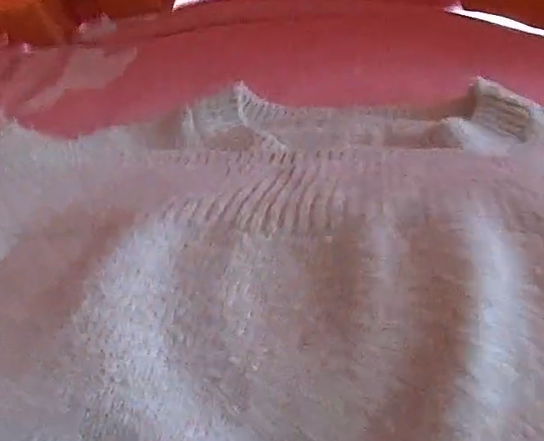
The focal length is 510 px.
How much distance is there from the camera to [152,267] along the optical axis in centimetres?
17.7

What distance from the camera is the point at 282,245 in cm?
17.7

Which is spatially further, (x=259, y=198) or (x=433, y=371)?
(x=259, y=198)

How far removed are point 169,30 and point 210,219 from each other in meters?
0.342

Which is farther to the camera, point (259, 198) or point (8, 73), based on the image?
point (8, 73)

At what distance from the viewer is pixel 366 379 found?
0.133 metres

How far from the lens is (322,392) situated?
133 millimetres

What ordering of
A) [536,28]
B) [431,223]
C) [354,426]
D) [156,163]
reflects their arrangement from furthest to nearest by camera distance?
[536,28]
[156,163]
[431,223]
[354,426]

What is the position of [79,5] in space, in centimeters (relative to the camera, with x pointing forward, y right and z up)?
(48.2, -18.5, 23.7)

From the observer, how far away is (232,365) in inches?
5.66

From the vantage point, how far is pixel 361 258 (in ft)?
0.542

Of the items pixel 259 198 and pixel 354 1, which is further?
pixel 354 1

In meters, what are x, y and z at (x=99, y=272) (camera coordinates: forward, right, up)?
(0.176, -0.061, -0.017)

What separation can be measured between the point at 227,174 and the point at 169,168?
0.107 feet

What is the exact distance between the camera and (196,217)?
7.76 inches

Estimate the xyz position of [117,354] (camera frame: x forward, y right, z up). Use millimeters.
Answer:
(147, -47, -40)

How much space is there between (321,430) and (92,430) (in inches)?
2.54

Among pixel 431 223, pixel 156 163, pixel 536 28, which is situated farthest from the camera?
pixel 536 28

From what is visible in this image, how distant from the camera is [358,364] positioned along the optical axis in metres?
0.137

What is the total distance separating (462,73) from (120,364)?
1.001 ft

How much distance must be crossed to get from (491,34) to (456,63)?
0.080m

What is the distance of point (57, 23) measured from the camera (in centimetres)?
48.2
